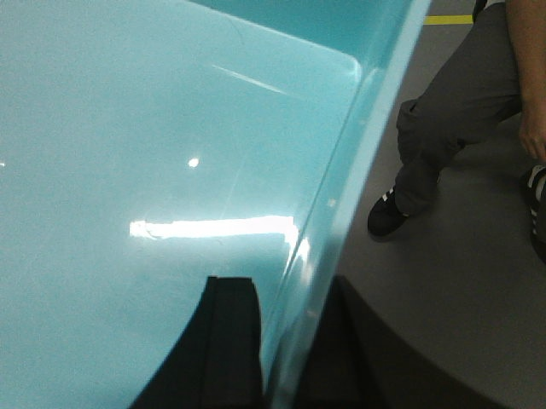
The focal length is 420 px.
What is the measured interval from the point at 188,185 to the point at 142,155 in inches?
1.06

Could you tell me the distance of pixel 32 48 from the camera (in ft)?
0.71

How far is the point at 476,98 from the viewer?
2.861 feet

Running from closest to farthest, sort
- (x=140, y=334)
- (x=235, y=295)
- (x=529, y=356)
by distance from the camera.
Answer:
(x=235, y=295) < (x=140, y=334) < (x=529, y=356)

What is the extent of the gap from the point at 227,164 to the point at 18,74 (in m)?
0.12

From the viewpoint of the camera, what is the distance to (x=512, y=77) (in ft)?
2.83

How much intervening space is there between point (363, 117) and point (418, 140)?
2.952 feet

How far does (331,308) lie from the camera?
3.84 inches

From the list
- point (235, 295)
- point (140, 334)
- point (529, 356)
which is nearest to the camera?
point (235, 295)

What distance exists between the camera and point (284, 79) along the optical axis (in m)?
0.21

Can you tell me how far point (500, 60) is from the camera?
2.830ft

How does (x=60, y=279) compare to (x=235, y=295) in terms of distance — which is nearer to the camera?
(x=235, y=295)

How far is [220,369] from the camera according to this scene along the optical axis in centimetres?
7.8

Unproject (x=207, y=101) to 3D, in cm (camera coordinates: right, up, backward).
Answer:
(-3.1, 4.3, -20.5)

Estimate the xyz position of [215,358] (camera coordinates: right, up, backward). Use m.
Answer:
(-0.011, -0.032, -0.081)

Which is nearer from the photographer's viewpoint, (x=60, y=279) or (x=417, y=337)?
(x=60, y=279)

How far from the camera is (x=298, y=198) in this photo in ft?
0.65

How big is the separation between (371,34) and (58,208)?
0.16 metres

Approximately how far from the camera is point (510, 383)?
1.12 meters

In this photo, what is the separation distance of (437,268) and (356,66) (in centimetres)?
113.0

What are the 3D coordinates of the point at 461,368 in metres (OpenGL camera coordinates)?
(0.503, -0.474, -1.131)

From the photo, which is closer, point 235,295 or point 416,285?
point 235,295

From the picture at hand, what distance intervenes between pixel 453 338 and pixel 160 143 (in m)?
1.17
